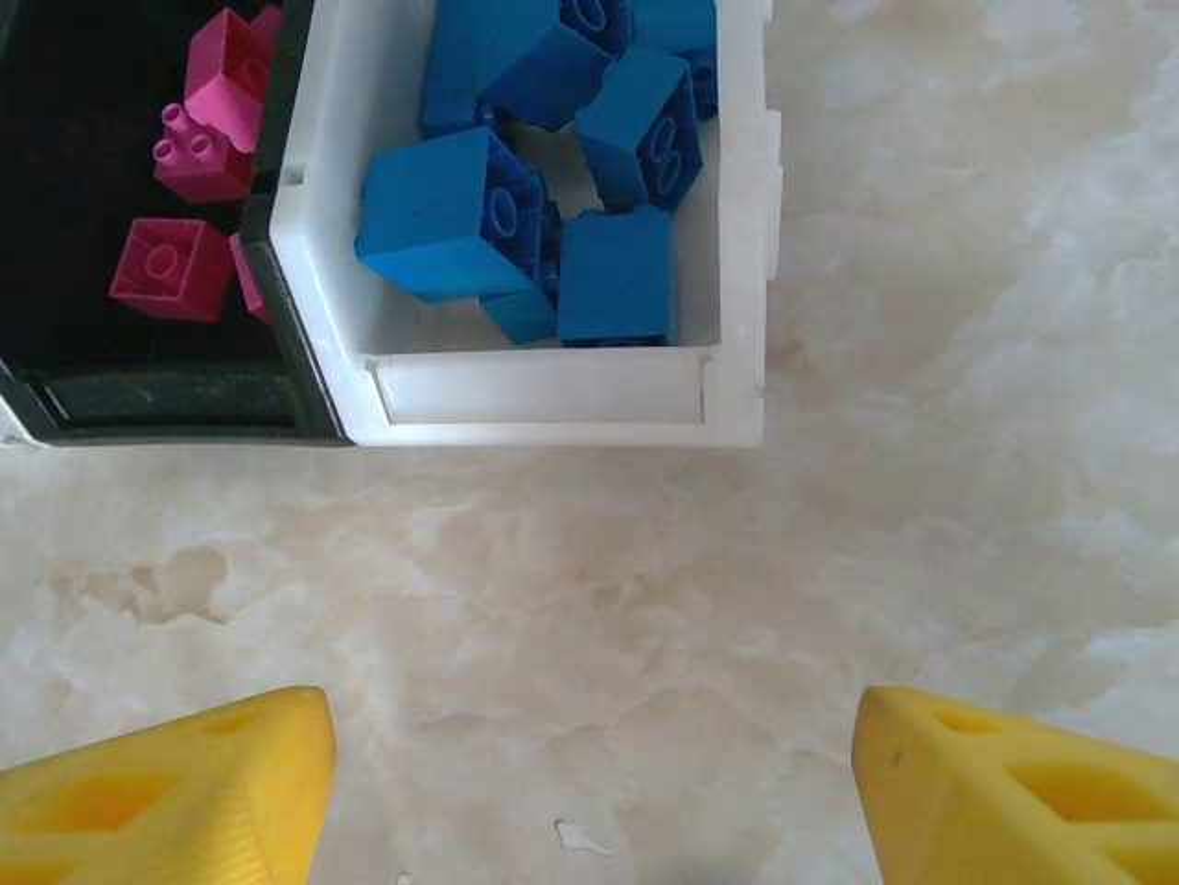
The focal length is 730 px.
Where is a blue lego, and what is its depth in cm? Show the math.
Position in the image: (640, 129)
Edges: (626, 54), (647, 203)
Size in pixels = sqrt((647 - 626)^2 + (203 - 54)^2) = 150 px
Actual size ≈ 4.1 cm
Depth = focal length * actual size / size in pixels = 730 * 4.1 / 150 = 20.0 cm
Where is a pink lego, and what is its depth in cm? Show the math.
Position in the image: (174, 271)
Edges: (123, 253), (228, 284)
Size in pixels = sqrt((228 - 123)^2 + (284 - 253)^2) = 109 px
Actual size ≈ 3.8 cm
Depth = focal length * actual size / size in pixels = 730 * 3.8 / 109 = 25.4 cm
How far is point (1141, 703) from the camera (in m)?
0.180
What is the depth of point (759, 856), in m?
0.191
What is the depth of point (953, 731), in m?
0.077
